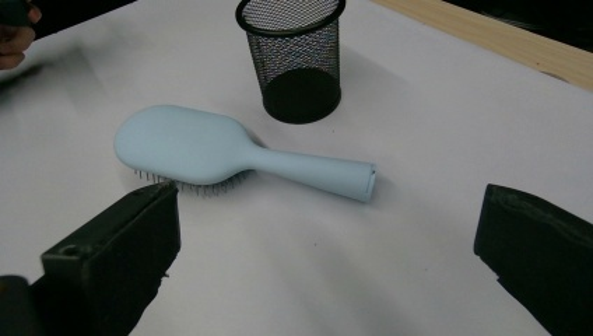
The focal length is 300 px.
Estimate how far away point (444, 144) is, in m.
0.264
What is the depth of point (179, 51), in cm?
40.0
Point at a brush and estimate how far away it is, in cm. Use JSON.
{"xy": [231, 149], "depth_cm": 24.5}
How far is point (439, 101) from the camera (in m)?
0.293
